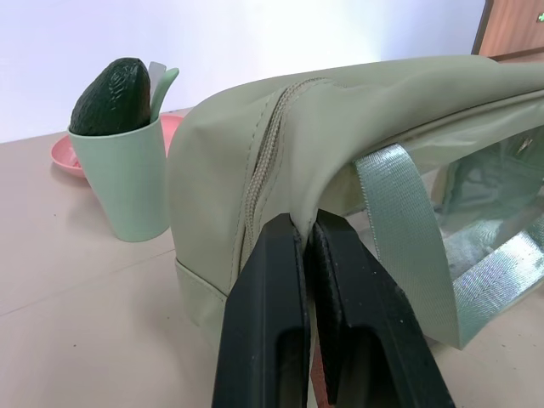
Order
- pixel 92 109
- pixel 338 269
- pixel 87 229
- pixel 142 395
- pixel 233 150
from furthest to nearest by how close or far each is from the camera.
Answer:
1. pixel 87 229
2. pixel 92 109
3. pixel 142 395
4. pixel 233 150
5. pixel 338 269

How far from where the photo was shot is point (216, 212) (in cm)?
13.3

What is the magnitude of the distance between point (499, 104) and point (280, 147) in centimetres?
8.5

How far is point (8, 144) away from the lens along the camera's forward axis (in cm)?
49.6

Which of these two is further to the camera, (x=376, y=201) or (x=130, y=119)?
(x=130, y=119)

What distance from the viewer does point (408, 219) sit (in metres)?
0.10

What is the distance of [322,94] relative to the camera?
113 mm

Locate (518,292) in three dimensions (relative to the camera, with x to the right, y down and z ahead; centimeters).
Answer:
(11.8, 4.2, 15.9)

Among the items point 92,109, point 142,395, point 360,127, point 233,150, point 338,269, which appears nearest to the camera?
point 338,269

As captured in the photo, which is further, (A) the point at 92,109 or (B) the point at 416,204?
(A) the point at 92,109

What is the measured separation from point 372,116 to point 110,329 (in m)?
0.21

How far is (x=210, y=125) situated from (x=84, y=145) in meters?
0.17

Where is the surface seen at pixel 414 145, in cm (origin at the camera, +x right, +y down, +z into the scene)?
(4.7, -1.9, 10.9)

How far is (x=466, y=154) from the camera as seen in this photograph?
0.12 meters

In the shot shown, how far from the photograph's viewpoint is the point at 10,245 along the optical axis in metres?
0.30

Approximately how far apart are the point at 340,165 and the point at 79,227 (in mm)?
308

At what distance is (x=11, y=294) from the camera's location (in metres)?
0.25

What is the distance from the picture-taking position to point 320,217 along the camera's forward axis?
0.09m

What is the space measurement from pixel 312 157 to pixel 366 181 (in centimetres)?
1.7

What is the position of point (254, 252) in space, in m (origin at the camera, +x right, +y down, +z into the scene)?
(-0.004, 0.010, 0.074)

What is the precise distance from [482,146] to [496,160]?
9.1 centimetres

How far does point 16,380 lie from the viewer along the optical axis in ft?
0.62
